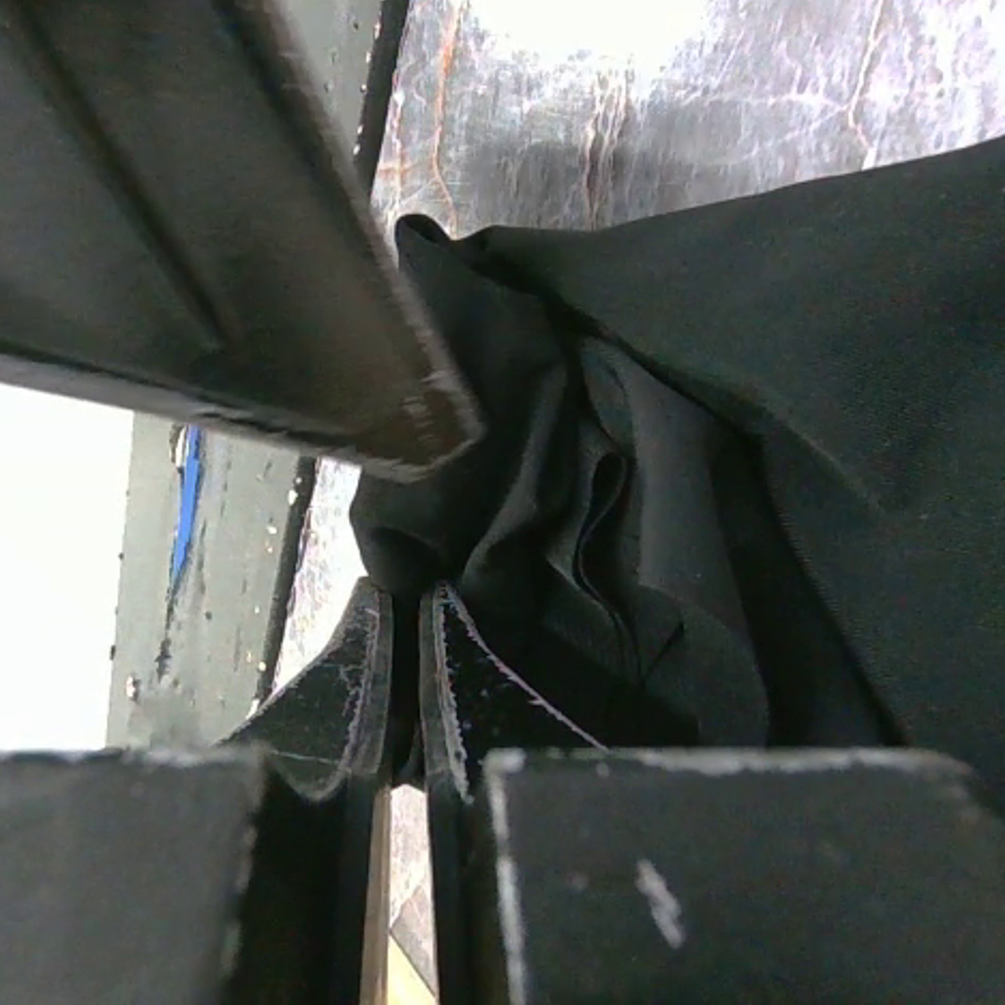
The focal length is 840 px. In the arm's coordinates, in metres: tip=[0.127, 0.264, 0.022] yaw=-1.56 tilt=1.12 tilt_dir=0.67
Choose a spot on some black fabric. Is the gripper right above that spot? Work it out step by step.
Black fabric: pixel (843, 543)
Going straight down, the gripper lands at: (453, 602)
Error right in the image ~ 0.071 m
Error up in the image ~ 0.018 m
Image right, in the arm's axes = (cos(yaw), sin(yaw)) = (cos(-1.56), sin(-1.56)) = (0.011, -1.000)
Image up, in the arm's axes = (-sin(yaw), cos(yaw)) = (1.000, 0.011)
Move = error right * image right + error up * image up = 0.071 * (0.011, -1.000) + 0.018 * (1.000, 0.011) = (0.019, -0.071) m
Target = tip + move = (0.127, 0.264) + (0.019, -0.071) = (0.146, 0.193) m
Length of the move = sqrt(0.019**2 + (-0.071)**2) = 0.073 m
Lined up (within 0.02 m)? 0.073 >= 0.02, so no
